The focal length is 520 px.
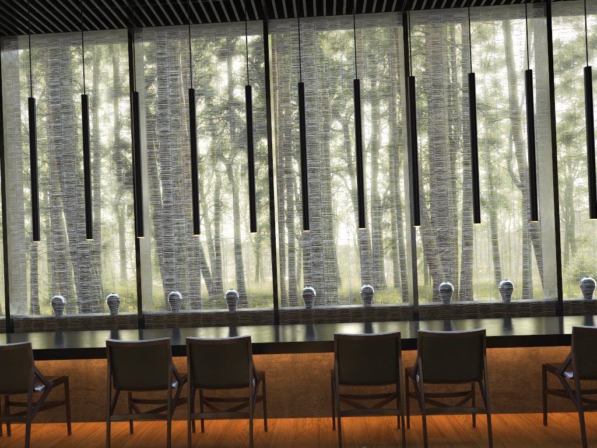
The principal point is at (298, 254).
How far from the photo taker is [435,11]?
552 cm

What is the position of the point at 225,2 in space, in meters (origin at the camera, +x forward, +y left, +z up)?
(5.59, 0.79, 2.73)

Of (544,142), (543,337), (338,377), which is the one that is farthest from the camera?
(544,142)

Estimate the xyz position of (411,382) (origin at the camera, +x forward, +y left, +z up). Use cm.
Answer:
(431, -94, -107)

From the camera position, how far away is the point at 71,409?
447 cm

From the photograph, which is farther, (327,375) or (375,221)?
(375,221)

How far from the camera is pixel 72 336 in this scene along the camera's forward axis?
4770 millimetres

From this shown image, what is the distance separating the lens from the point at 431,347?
3.55 metres

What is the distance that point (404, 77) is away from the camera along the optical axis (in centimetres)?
555

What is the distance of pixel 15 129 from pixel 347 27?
3.87 metres

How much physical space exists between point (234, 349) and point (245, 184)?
2.51 m

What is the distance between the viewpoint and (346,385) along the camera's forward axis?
3.64m

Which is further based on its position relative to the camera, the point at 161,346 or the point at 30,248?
the point at 30,248

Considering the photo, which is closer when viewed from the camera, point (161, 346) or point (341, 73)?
point (161, 346)

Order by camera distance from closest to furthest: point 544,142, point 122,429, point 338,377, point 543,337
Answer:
point 338,377 → point 543,337 → point 122,429 → point 544,142

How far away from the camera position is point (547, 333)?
3.97 metres

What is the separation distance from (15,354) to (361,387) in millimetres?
2659

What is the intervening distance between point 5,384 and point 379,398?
9.03 feet

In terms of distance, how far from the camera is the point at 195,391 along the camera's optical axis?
378 cm

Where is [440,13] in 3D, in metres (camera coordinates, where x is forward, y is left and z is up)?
(5.55, -1.53, 2.60)

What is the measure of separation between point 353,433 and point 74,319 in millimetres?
3493

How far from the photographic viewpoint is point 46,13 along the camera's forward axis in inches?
211

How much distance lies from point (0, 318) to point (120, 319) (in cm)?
142
